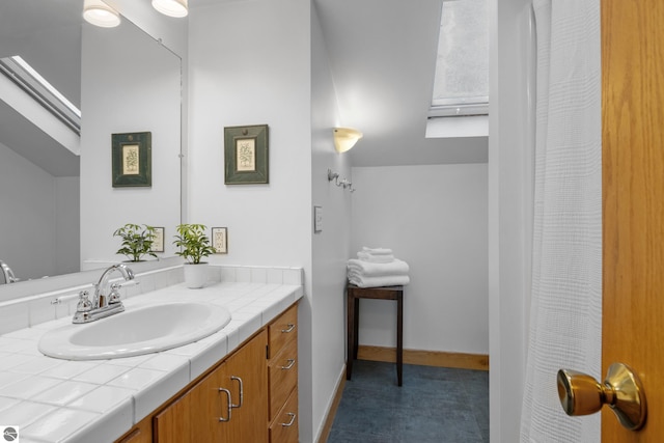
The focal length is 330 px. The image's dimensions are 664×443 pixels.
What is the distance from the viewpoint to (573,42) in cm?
69

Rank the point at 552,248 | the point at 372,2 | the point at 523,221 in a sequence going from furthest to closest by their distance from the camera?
the point at 372,2 > the point at 523,221 > the point at 552,248

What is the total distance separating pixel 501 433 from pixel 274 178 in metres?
1.37

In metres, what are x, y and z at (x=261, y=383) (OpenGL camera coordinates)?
(-0.25, -0.57, -1.17)

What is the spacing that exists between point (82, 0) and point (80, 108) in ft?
1.31

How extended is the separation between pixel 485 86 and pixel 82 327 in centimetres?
253

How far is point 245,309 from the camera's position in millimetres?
1165

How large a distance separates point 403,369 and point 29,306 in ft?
7.99

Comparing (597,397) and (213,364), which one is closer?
(597,397)

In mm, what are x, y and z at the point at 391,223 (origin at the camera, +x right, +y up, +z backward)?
(514, -18, -2846)

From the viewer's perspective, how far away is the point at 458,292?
276 centimetres

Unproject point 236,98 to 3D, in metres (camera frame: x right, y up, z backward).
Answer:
(-0.48, 0.62, -1.67)

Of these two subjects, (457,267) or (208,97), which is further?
(457,267)

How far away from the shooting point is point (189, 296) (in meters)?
1.37

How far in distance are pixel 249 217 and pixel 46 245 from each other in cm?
78

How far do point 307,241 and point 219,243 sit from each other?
1.53ft

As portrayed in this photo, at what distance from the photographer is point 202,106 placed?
67.3 inches

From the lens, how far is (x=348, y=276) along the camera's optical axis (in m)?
2.67

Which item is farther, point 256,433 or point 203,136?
point 203,136

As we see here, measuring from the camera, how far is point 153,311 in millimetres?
1168

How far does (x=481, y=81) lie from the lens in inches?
88.0

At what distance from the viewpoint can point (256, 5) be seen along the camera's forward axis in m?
1.63

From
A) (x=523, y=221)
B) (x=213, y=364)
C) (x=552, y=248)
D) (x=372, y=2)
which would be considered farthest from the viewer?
(x=372, y=2)
